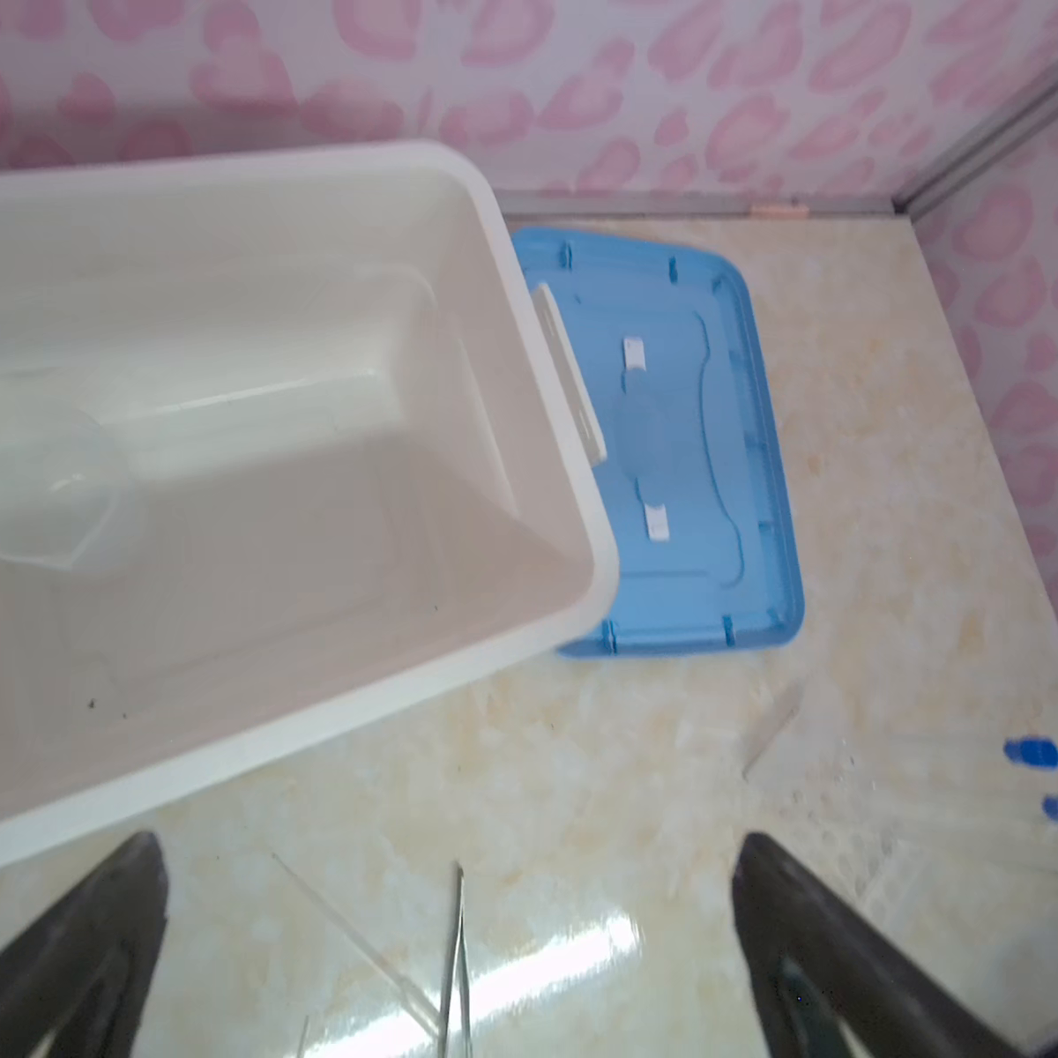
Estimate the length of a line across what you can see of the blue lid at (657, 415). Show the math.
Actual span ~ 33.7 cm
Edge pixels: (637, 240), (686, 654)
Span in the image = sqrt((686 - 637)**2 + (654 - 240)**2) = 417 px
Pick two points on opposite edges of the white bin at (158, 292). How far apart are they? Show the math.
Actual span ~ 23.6 cm
Edge pixels: (88, 169), (162, 801)
Span in the image = sqrt((162 - 88)**2 + (801 - 169)**2) = 636 px
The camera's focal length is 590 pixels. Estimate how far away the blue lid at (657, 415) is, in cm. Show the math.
Distance = focal length * actual span / span in the image = 590 * 33.7 / 417 = 47.7 cm
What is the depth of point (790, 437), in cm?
54.1
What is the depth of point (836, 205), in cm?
64.5
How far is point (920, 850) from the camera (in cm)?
48.2
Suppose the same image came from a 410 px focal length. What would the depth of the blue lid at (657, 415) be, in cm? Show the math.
Distance = focal length * actual span / span in the image = 410 * 33.7 / 417 = 33.1 cm
